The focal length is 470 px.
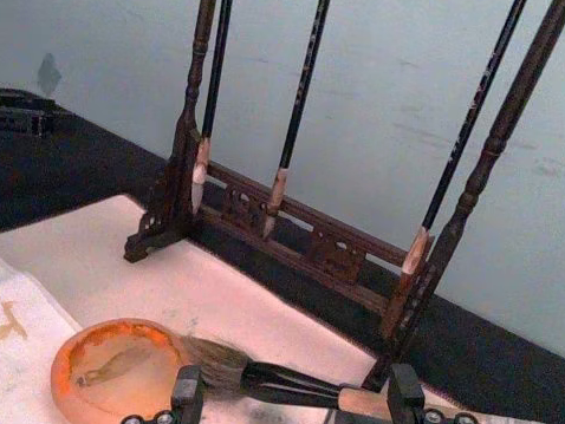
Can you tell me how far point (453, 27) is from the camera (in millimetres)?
448

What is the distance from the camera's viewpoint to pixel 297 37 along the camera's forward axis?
1.767 ft

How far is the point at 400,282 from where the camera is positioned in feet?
1.151

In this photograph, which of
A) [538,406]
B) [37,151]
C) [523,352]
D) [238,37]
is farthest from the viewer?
[37,151]

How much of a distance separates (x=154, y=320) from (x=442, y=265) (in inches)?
9.29

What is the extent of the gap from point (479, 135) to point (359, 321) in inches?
8.53

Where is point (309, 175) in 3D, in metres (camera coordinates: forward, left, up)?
(0.579, -0.033, 0.045)

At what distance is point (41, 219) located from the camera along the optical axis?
48.5 centimetres

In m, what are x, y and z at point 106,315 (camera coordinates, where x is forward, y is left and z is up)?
(0.380, 0.146, -0.087)

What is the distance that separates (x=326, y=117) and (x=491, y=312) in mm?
282

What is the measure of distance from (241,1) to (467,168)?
1.072ft

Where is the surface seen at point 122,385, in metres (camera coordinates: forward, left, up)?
(0.307, 0.108, -0.118)

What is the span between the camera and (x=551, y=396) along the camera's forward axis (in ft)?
1.327

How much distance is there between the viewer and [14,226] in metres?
0.463

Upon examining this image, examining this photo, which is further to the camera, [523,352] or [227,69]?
[227,69]

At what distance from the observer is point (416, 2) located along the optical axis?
459 millimetres

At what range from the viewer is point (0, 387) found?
294mm

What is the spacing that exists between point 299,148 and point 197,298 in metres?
0.239

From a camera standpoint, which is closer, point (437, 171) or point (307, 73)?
point (307, 73)

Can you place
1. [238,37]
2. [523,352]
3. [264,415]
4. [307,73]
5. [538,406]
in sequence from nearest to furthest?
[264,415] < [307,73] < [538,406] < [523,352] < [238,37]

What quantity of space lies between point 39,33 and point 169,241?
545 mm

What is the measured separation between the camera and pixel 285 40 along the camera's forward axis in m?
0.548

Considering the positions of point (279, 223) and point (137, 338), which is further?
point (279, 223)
